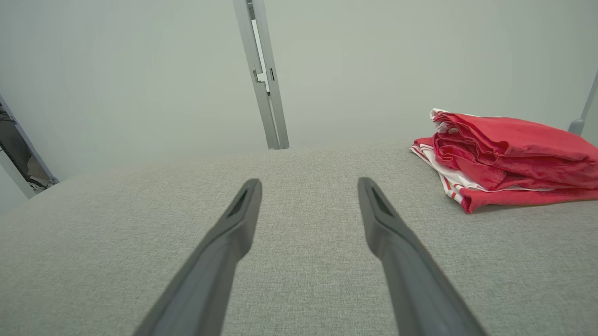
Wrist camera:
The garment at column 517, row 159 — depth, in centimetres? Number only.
26.5
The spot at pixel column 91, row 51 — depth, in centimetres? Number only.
76.3
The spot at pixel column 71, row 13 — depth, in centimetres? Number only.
71.0
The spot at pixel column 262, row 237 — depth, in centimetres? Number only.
28.4
